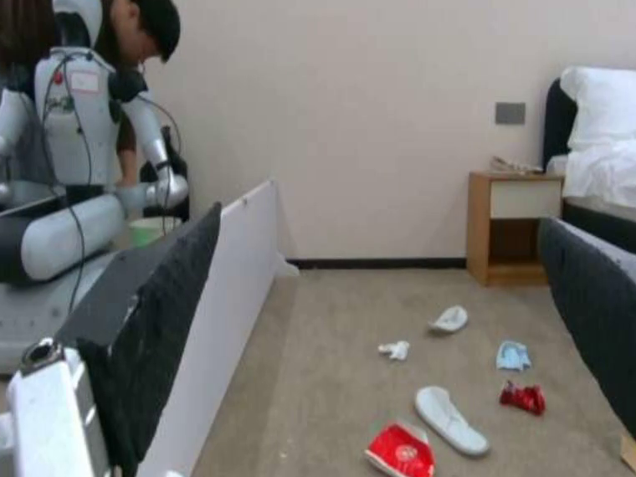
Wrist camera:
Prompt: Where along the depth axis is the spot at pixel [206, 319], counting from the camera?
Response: around 104.9 cm

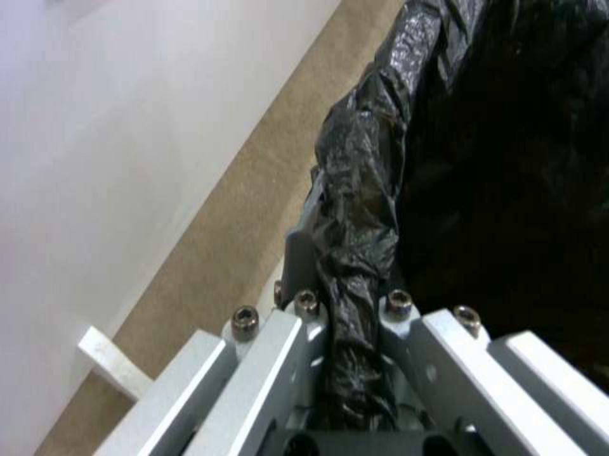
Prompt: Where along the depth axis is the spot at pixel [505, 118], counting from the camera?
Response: around 18.4 cm

